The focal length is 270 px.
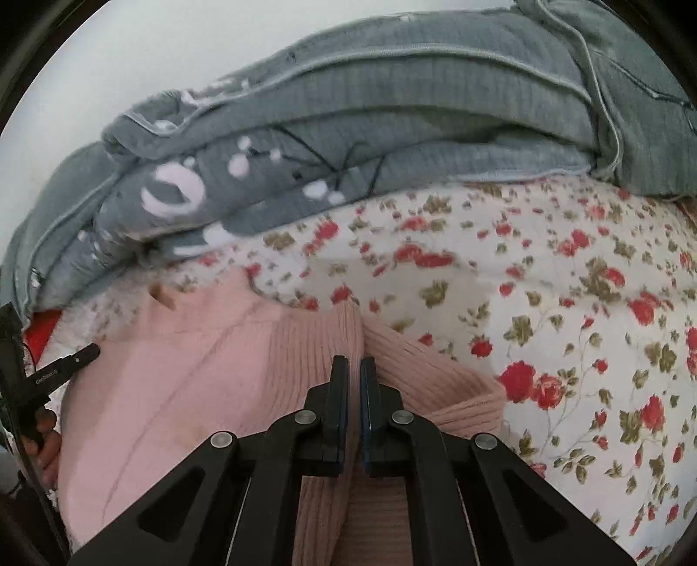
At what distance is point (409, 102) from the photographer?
0.17m

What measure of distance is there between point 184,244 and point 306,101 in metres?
0.21

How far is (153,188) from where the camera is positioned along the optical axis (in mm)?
224

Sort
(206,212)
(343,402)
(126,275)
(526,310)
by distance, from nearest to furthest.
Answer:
(343,402), (526,310), (206,212), (126,275)

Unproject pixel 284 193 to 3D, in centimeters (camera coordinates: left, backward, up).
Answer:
(6.6, -23.6, 9.7)

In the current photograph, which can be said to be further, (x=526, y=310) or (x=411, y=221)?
(x=411, y=221)

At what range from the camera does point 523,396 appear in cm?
9.5

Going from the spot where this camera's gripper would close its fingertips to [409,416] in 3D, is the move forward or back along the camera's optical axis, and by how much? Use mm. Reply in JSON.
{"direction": "back", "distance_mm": 51}

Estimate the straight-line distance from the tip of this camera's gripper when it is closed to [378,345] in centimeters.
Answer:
1.7

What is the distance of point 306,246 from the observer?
0.708 feet

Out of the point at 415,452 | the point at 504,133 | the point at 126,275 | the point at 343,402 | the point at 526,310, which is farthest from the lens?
the point at 126,275

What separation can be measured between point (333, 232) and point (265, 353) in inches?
4.41

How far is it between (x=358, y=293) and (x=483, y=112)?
0.596 feet

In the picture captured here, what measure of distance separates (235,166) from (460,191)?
0.20 m

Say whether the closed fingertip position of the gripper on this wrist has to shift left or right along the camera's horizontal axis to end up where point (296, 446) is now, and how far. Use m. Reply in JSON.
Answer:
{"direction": "left", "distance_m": 0.018}

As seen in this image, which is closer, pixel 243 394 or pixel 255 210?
pixel 243 394

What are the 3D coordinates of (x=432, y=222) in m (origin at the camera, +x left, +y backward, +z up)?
(-0.058, -0.189, 0.055)

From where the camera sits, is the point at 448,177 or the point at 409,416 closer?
the point at 409,416

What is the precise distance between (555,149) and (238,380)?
1.079 feet

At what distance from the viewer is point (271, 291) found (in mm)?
196

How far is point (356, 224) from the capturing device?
0.21m

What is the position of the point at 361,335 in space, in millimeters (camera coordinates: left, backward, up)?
(-3, -139, -20)

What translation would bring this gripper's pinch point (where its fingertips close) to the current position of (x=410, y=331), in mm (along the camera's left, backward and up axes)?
(-28, -9, 18)

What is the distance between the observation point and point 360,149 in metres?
0.21

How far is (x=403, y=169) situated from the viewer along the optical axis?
21.1 centimetres

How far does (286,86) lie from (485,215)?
7.77 inches

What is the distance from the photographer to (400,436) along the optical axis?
72 mm
